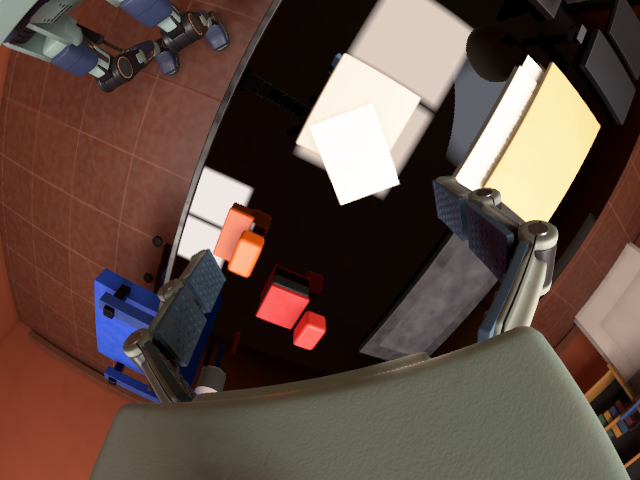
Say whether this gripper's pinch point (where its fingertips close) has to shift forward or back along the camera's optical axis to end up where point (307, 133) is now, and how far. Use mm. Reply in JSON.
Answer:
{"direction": "forward", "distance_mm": 201}

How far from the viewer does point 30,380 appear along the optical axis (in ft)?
4.885

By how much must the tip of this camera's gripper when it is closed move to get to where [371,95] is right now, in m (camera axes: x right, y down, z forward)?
(0.066, -0.184, 0.178)

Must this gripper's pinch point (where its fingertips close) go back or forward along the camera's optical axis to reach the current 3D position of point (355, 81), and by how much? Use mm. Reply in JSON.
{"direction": "forward", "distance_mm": 169}

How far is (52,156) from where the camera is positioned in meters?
1.162

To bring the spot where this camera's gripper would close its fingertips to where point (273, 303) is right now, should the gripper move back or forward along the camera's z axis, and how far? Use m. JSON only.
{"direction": "forward", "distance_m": 0.426}

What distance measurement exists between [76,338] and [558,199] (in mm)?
3123

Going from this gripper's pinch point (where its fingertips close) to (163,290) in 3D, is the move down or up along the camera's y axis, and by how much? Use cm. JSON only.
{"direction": "down", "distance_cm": 3.1}

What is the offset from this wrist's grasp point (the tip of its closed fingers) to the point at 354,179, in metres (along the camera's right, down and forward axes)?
(0.047, -0.079, 0.228)

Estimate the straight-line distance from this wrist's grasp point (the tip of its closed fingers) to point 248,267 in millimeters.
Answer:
373

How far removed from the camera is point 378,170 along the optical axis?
393mm

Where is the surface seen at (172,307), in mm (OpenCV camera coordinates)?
(-69, 32, 123)

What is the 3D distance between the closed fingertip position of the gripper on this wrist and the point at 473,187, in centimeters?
47.4

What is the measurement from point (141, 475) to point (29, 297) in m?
3.036

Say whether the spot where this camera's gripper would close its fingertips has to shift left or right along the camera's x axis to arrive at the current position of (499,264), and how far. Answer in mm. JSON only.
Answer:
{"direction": "right", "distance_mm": 70}

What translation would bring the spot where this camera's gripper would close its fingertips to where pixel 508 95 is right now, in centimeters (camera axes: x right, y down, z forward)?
(36.0, -27.2, 26.4)

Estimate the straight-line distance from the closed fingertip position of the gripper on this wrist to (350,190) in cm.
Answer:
24.7

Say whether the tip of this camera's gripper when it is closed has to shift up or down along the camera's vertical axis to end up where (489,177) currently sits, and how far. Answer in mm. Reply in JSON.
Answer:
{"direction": "up", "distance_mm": 116}

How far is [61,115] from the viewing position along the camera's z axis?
1.065 m

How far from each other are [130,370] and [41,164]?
5.826 feet
